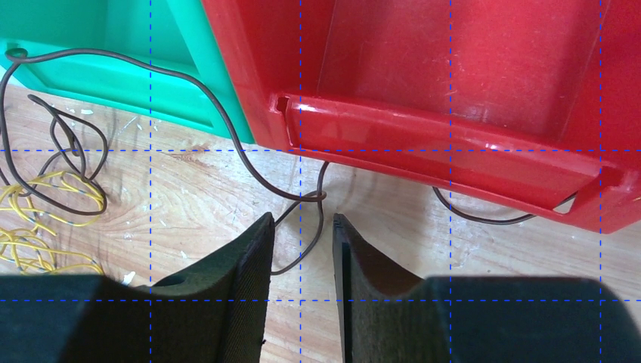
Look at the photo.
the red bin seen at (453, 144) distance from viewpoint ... 4 inches
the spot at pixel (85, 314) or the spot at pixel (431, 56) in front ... the spot at pixel (85, 314)
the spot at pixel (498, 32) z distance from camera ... 5 inches
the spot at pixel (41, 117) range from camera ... 8 inches
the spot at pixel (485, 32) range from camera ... 5 inches
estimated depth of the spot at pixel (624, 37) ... 4 inches
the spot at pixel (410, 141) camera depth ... 4 inches
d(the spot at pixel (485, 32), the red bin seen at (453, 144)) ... 2 inches
